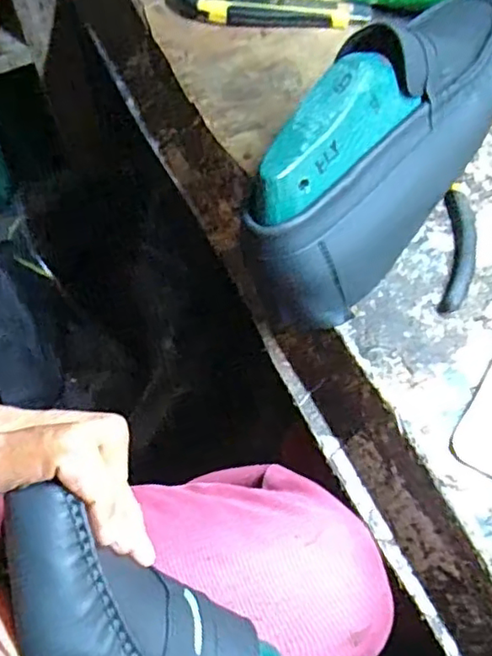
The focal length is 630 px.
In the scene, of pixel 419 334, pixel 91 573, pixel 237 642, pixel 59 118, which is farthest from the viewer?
pixel 59 118

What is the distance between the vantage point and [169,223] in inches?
29.81

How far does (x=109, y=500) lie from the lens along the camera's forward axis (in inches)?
10.33

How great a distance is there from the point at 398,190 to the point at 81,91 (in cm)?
54.4

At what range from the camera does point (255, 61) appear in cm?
51.9

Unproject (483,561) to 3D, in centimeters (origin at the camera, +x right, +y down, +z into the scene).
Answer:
(12.8, 12.7, 33.6)

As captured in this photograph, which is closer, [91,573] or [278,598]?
[91,573]

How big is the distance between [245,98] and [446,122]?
16.5cm

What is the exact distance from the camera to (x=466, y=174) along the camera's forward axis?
1.508 feet

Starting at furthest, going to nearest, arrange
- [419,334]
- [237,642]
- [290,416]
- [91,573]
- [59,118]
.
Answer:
[59,118] → [290,416] → [419,334] → [237,642] → [91,573]

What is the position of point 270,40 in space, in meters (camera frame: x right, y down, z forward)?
(0.020, -0.237, 0.528)

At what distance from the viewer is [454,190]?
44.4cm

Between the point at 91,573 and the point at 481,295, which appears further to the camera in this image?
the point at 481,295

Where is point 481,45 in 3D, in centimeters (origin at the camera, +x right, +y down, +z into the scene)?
(16.0, -19.2, 43.4)

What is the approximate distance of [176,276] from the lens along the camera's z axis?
76.2cm

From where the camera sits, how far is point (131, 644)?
0.26 meters

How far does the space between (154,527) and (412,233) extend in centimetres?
25.3

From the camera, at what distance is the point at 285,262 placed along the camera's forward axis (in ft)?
1.18

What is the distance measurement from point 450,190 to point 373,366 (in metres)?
0.14

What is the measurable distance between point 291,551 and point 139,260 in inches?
19.49

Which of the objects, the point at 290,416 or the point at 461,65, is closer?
the point at 461,65

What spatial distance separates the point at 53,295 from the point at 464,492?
2.038ft

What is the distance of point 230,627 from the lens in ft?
1.04
